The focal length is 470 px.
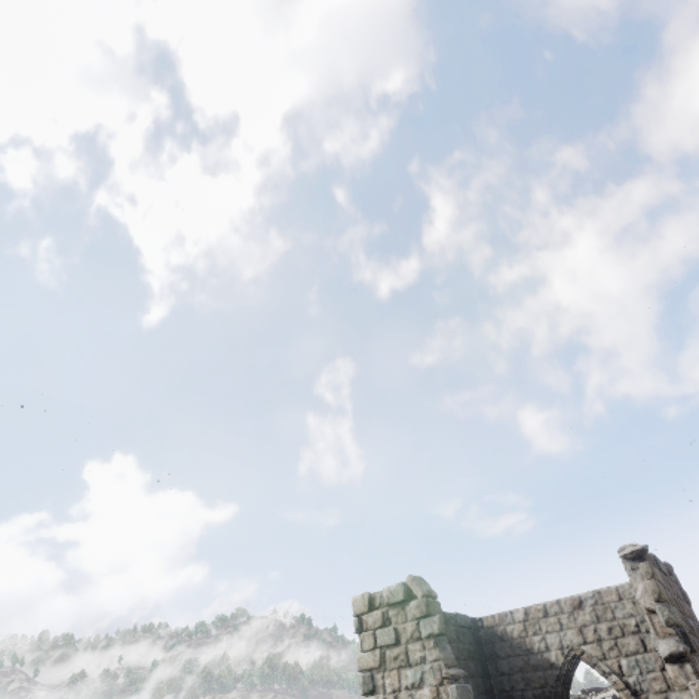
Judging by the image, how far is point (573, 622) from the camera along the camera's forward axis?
490 inches

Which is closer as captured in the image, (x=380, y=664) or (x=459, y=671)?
(x=459, y=671)

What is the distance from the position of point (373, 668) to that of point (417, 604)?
5.68 ft

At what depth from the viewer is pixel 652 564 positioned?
31.5ft

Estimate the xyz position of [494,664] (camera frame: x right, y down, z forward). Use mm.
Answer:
(4253, 9405, 13066)

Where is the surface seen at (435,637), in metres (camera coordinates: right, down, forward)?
(1.76, 6.05, 9.20)

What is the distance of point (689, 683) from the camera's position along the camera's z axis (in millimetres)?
7423

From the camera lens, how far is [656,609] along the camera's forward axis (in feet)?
27.9

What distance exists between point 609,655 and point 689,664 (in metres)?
4.67

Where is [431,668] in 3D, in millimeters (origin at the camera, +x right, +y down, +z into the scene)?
(1630, 6522, 8894)

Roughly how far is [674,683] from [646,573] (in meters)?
1.85

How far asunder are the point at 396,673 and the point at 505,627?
18.8ft

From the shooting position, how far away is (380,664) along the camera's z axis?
31.3 ft

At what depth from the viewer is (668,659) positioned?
26.1 ft

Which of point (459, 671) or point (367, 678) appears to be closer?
point (459, 671)

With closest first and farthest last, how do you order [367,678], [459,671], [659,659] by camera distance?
[459,671] < [367,678] < [659,659]

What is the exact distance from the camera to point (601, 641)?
11849mm

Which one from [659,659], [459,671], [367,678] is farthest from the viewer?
[659,659]

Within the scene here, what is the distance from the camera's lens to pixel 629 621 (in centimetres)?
1173

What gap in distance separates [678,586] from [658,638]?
3852 mm

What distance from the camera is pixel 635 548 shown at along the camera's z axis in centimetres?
935

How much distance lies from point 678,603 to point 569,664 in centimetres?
376
